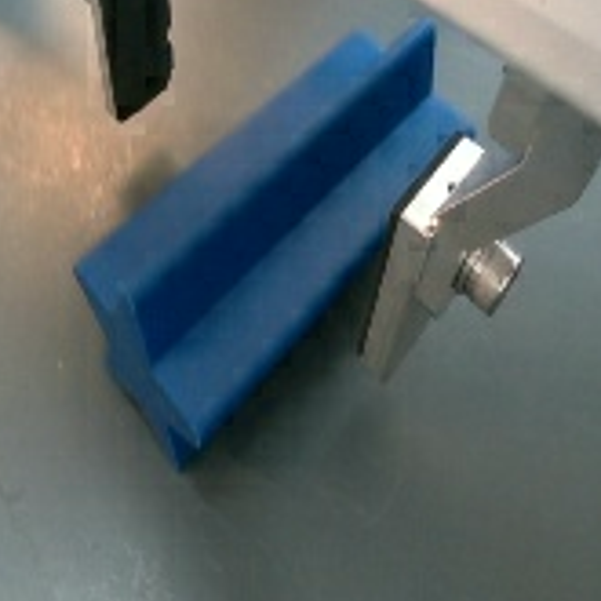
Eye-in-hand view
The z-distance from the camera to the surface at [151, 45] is 16.1 centimetres.
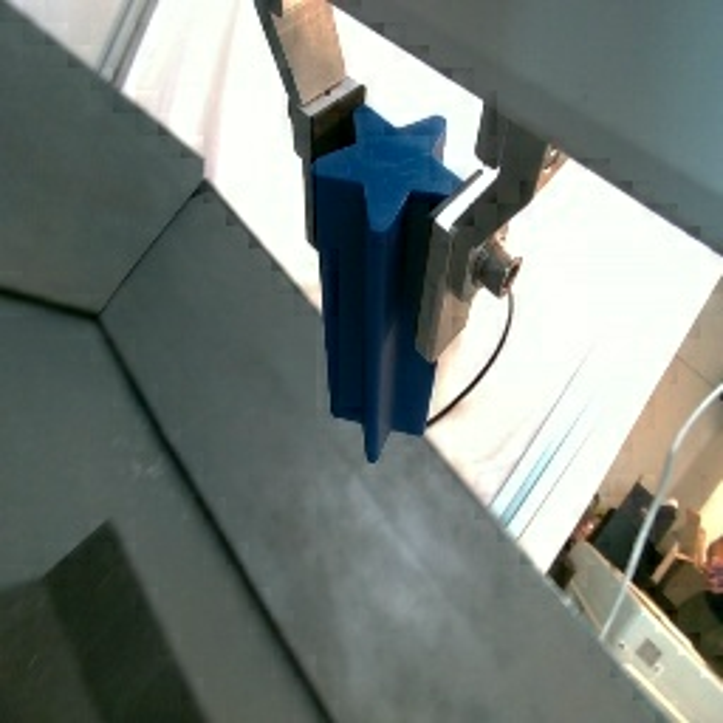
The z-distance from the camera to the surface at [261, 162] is 70.0 centimetres.
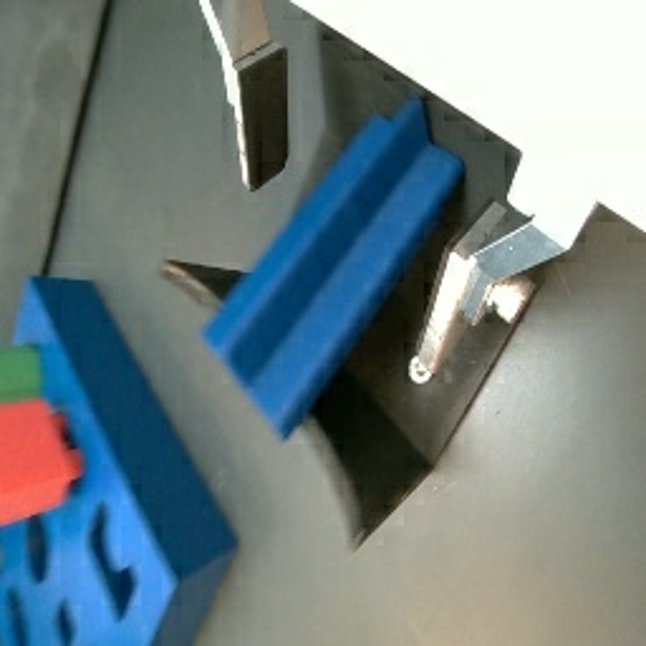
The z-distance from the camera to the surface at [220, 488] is 26.2 centimetres.
